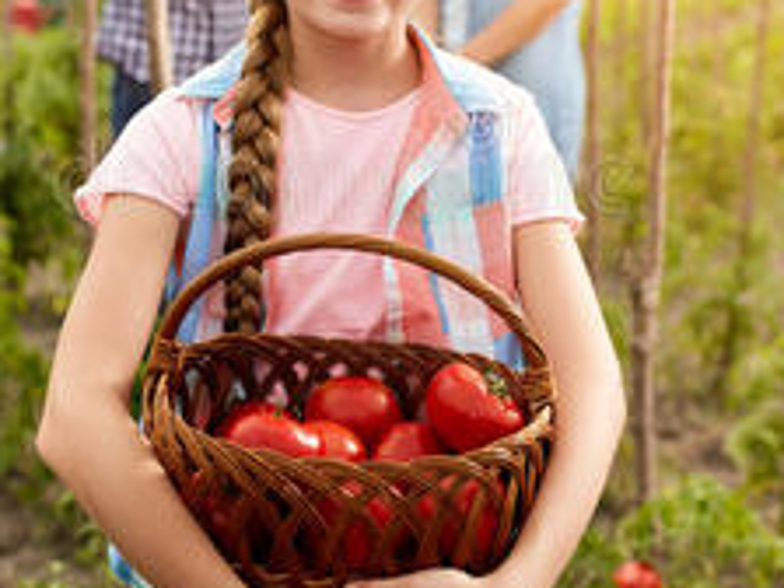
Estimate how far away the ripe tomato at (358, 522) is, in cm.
89.3
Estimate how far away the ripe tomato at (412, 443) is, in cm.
103.6
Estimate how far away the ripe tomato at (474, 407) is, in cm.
102.1
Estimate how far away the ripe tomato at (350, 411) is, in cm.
106.9
